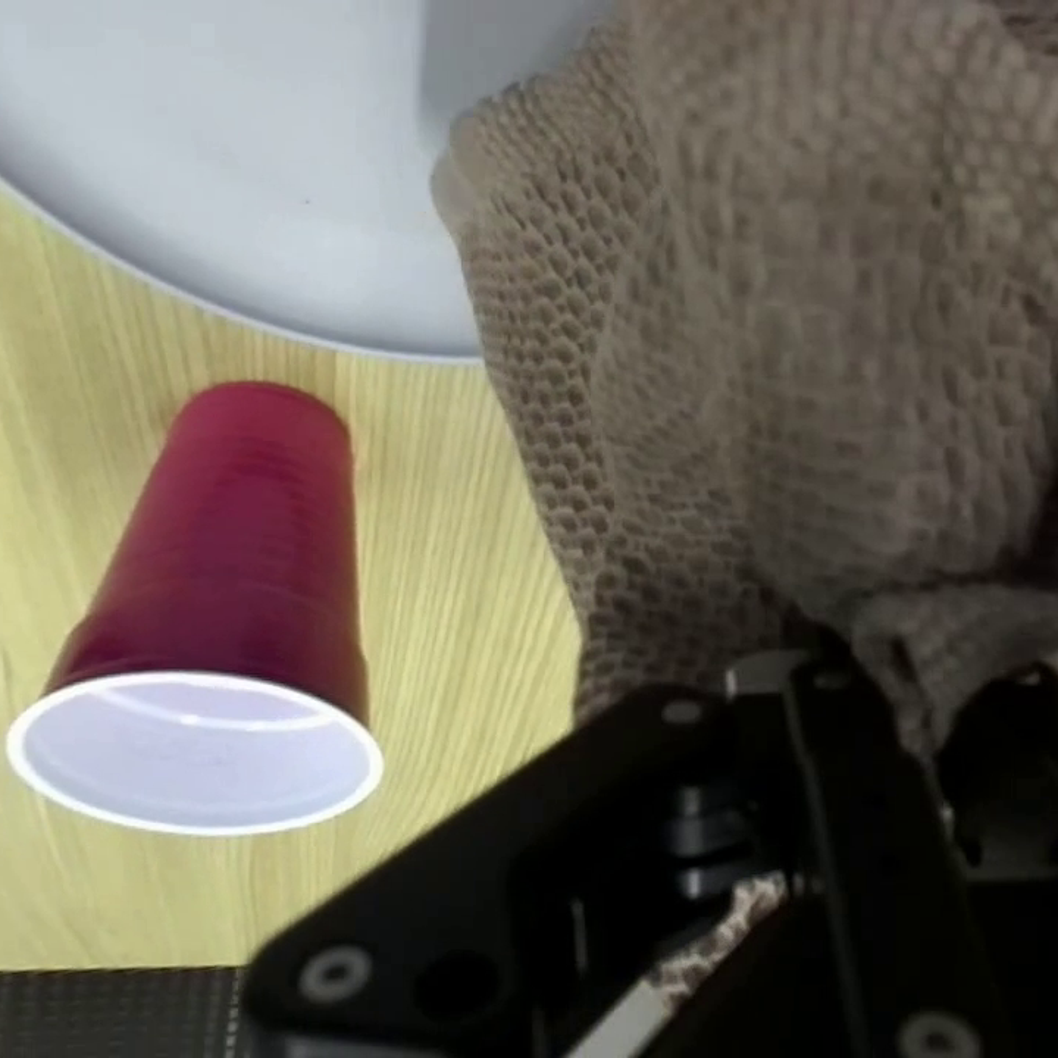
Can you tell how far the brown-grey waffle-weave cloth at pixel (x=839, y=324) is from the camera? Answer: Depth: 13.1 cm.
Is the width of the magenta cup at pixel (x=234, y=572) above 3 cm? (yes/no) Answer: yes
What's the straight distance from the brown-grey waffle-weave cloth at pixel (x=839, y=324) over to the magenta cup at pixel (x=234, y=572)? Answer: Roughly 21.1 cm in a straight line.
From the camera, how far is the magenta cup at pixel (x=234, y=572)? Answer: Approximately 28.7 cm.
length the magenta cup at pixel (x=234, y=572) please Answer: around 12.8 cm
